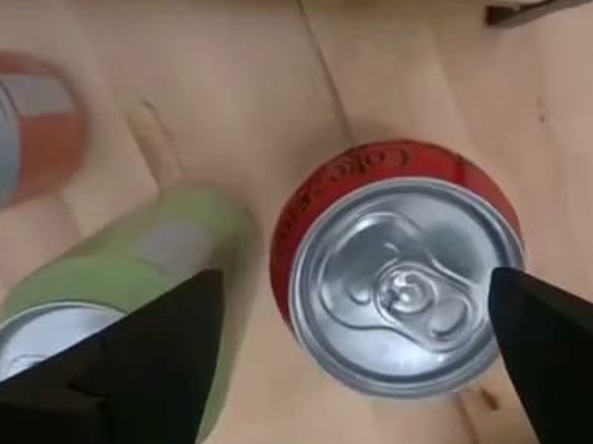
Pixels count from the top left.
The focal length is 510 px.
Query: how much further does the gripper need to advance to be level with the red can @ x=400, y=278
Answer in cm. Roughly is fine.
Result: 1 cm
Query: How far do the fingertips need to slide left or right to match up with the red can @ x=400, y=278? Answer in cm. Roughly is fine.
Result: right 1 cm
